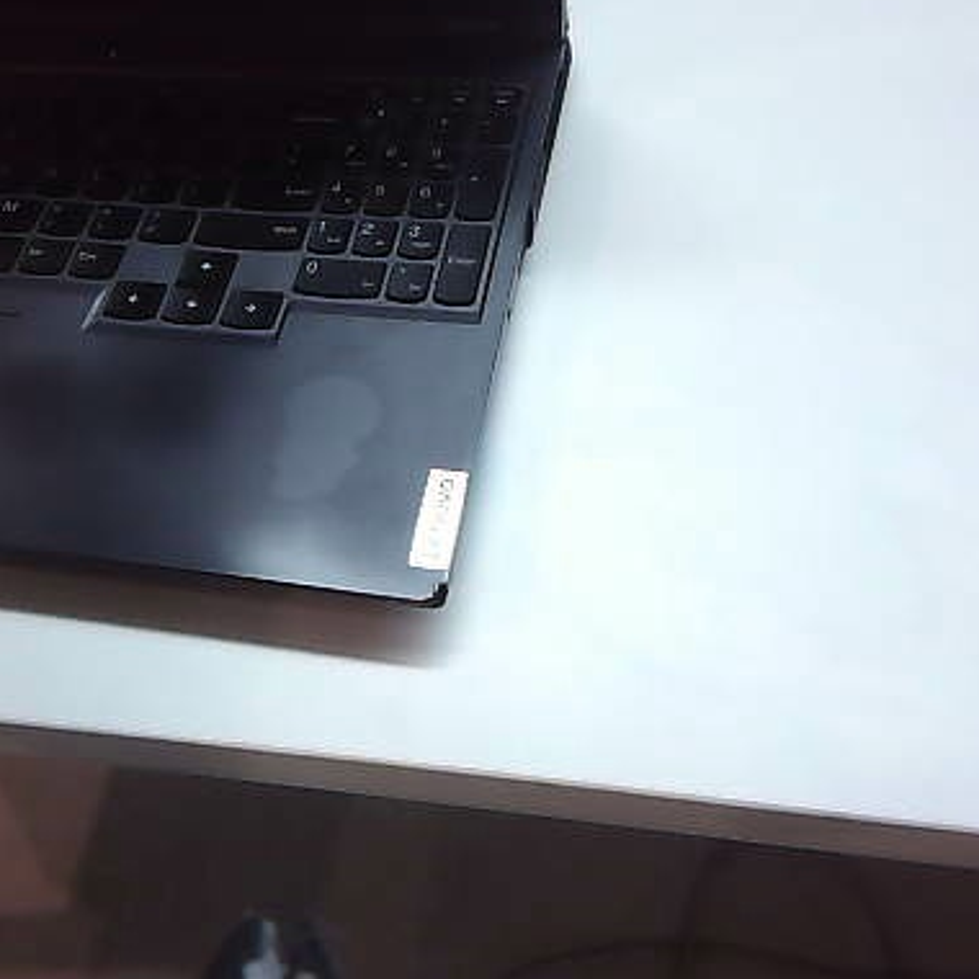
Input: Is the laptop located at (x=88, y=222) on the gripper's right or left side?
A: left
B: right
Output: A
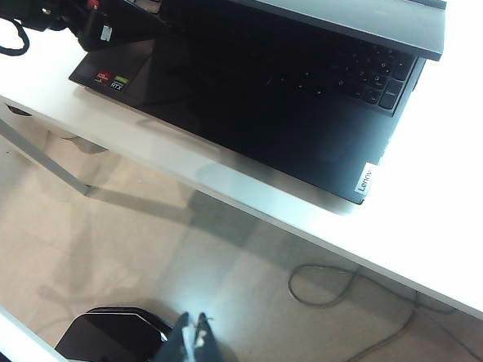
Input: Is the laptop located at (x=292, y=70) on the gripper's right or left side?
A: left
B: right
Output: B
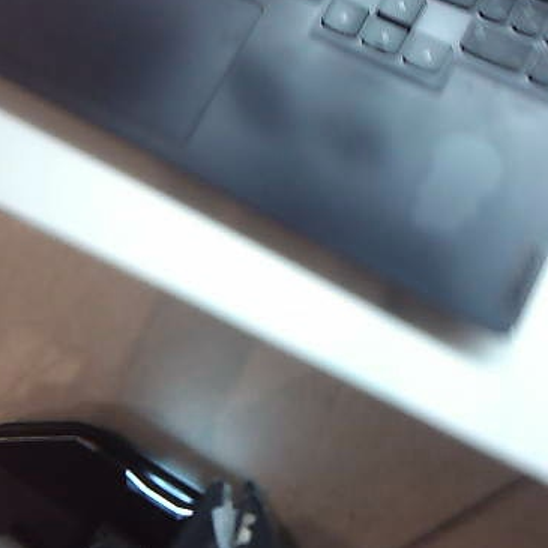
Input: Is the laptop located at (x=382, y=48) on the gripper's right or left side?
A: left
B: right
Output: B
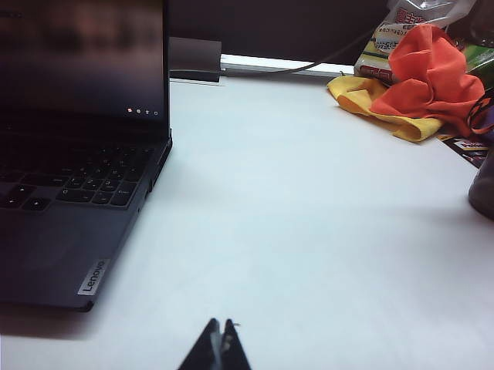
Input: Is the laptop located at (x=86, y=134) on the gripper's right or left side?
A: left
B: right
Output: A
